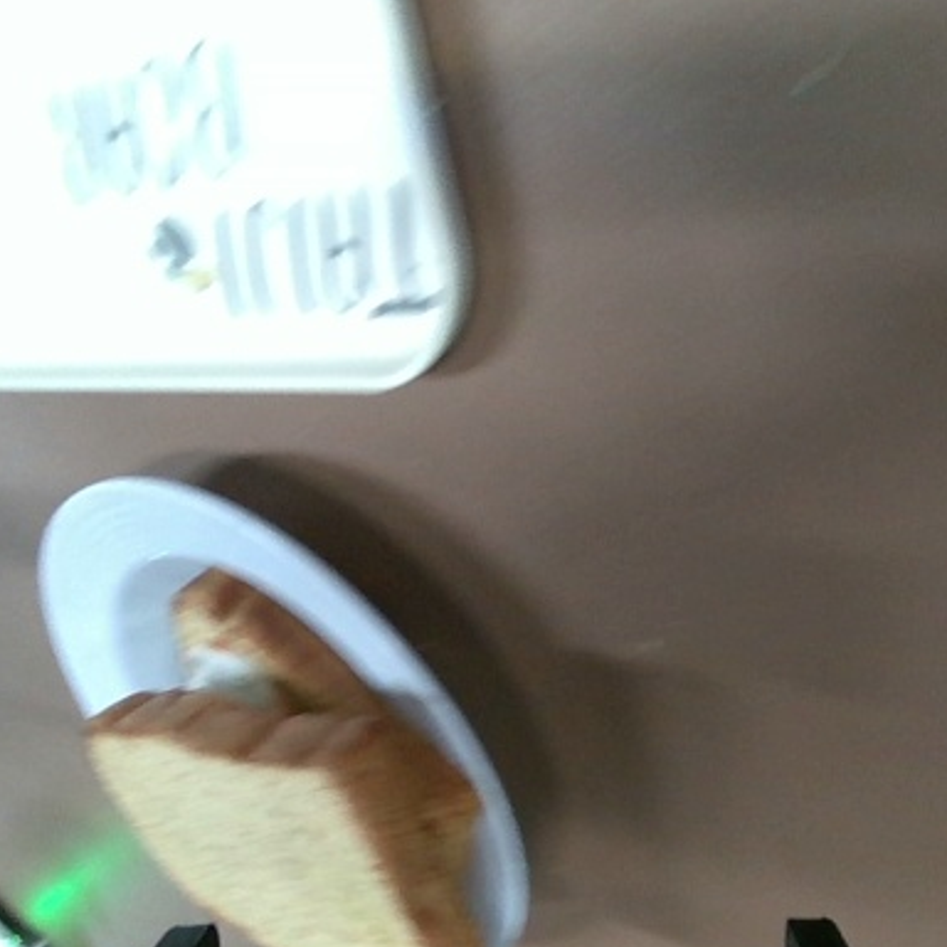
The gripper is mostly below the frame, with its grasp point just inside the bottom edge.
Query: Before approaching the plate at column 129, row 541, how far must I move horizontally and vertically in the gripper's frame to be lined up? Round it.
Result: left: 14cm, up: 6cm
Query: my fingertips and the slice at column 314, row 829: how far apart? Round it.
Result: 12cm
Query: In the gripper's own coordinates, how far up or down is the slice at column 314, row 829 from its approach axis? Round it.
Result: down: 2cm
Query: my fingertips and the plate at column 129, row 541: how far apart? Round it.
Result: 23cm
